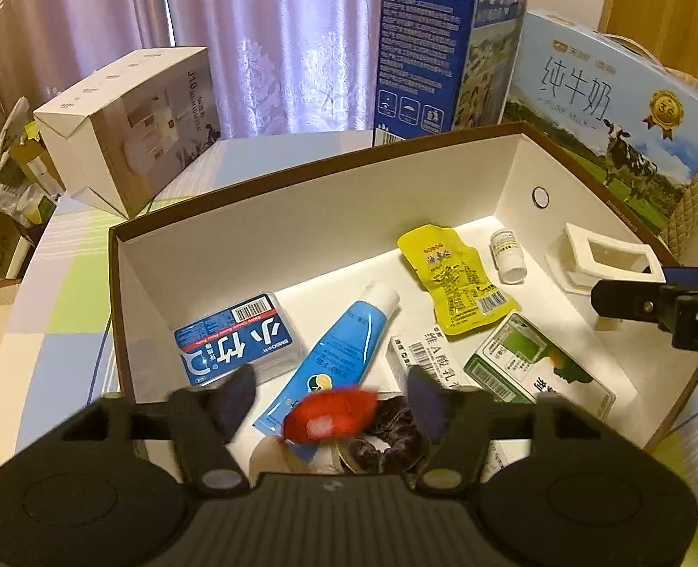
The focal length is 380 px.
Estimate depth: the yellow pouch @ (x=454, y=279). 29.2 cm.
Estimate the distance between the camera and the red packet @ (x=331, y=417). 20.4 cm.
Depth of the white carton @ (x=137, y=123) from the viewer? 30.1 cm.
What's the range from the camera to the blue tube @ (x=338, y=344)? 25.3 cm.
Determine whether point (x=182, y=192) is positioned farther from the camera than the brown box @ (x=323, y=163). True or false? True.
